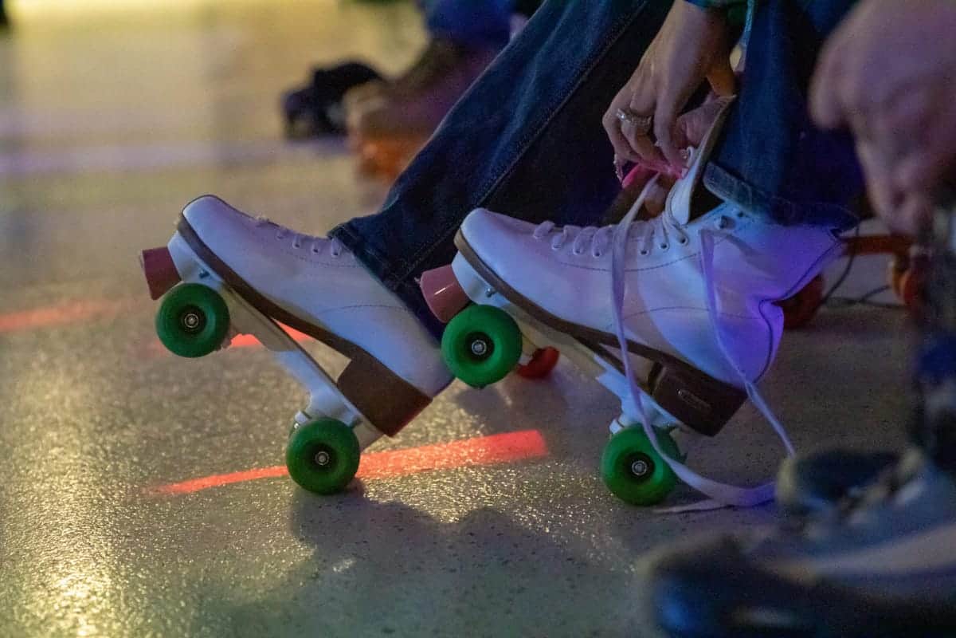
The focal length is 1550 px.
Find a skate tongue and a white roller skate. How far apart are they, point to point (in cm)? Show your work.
Skate tongue: at (695, 172), depth: about 120.6 cm
White roller skate: at (637, 315), depth: about 121.9 cm
Offset in the image plane: about 11.9 cm
Depth offset = 121.9 - 120.6 = 1.3 cm
Total distance = sqrt(offset in the image plane^2 + depth offset^2) = sqrt(11.9^2 + 1.3^2) = 12.0 cm
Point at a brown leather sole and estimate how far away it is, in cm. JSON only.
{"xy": [659, 383], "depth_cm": 123.8}
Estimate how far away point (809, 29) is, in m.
1.141
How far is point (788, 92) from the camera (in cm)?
113.7
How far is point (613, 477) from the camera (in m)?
1.238
